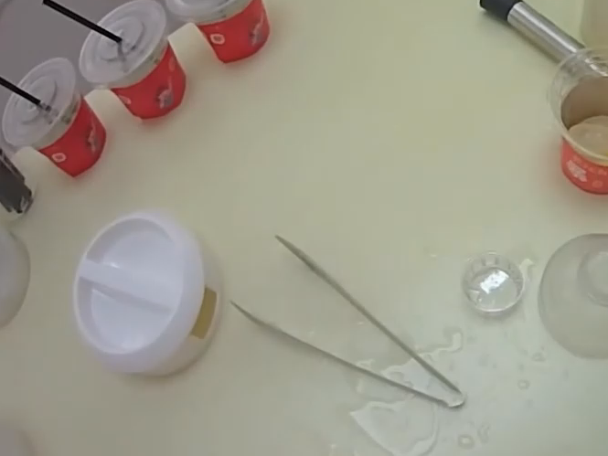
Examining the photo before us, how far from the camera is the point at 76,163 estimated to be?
1.807ft

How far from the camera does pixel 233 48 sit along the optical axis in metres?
0.536

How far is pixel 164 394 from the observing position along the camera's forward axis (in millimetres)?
422

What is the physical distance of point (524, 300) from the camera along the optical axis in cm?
38.4

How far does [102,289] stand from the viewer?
0.436m

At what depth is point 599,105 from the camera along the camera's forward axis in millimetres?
388

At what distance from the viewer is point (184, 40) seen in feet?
2.006

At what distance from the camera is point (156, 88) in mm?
522

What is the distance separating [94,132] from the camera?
548 millimetres
